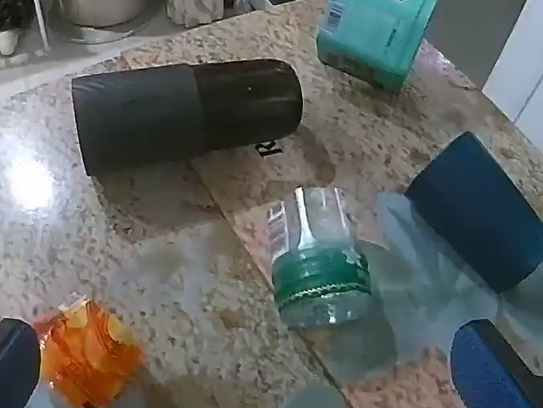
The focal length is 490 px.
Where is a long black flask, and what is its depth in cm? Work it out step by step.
Pixel: (188, 113)
Edge pixels: (76, 130), (302, 95)
Size in pixels = √((302 - 76)² + (130 - 95)²) = 229 px
True size ≈ 17.4 cm
Distance from the camera = focal length · true size / size in pixels = 490 · 17.4 / 229 = 37.2 cm
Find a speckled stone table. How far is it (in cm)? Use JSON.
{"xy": [136, 212], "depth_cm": 37.4}
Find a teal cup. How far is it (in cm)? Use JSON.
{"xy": [374, 27], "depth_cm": 41.6}
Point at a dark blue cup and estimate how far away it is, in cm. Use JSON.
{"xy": [479, 212], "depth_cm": 33.8}
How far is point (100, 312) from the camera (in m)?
0.265
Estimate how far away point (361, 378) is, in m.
0.315
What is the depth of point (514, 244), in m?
0.329
